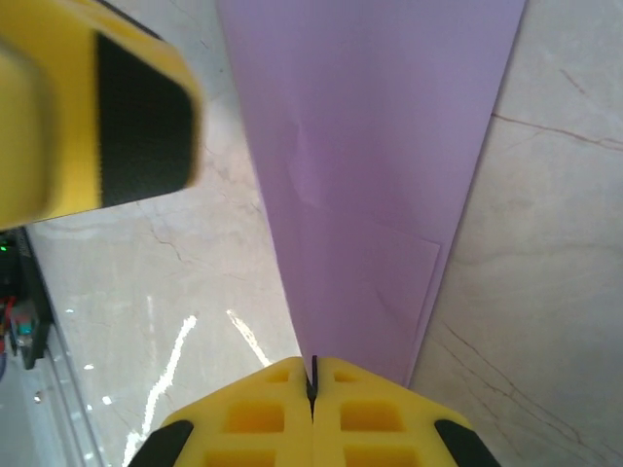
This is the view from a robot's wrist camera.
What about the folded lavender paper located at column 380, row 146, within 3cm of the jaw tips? No.
